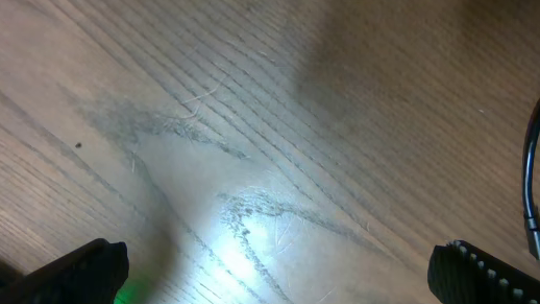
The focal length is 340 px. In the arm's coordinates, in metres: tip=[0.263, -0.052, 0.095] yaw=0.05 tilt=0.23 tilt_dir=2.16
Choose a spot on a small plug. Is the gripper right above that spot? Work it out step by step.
Small plug: pixel (535, 232)
Spot straight below the gripper: (299, 151)
Offset right in the image ~ 0.135 m
Offset up in the image ~ -0.041 m
Image right, in the arm's axes = (cos(yaw), sin(yaw)) = (cos(0.05), sin(0.05)) = (0.999, 0.050)
Image up, in the arm's axes = (-sin(yaw), cos(yaw)) = (-0.050, 0.999)
Move = offset right * image right + offset up * image up = 0.135 * (0.999, 0.050) + (-0.041) * (-0.050, 0.999) = (0.137, -0.034) m
Goal = tip + move = (0.263, -0.052) + (0.137, -0.034) = (0.400, -0.086) m
Distance to move = sqrt(0.137**2 + (-0.034)**2) = 0.141 m
Lined up (within 0.02 m)? 0.141 >= 0.02, so no
